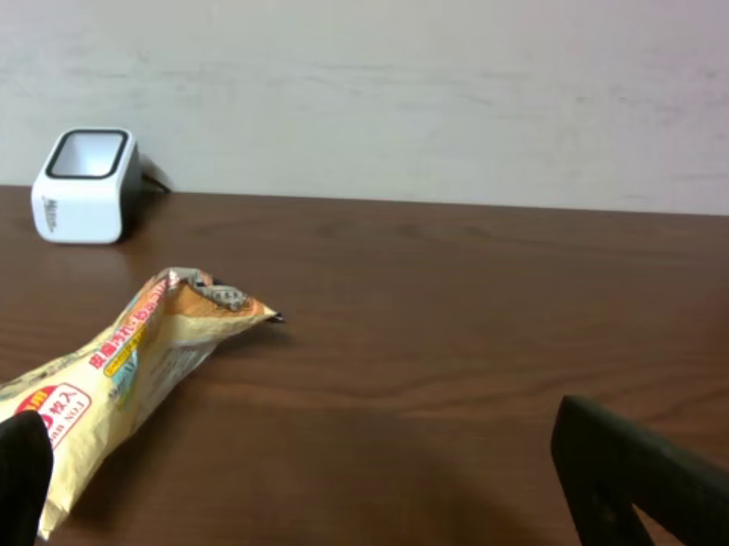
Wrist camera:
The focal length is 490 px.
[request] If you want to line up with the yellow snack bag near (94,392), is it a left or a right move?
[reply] left
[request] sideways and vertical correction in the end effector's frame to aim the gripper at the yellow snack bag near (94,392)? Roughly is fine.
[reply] 4 in left and 3 in down
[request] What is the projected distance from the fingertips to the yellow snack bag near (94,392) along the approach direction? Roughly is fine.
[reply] 5 in
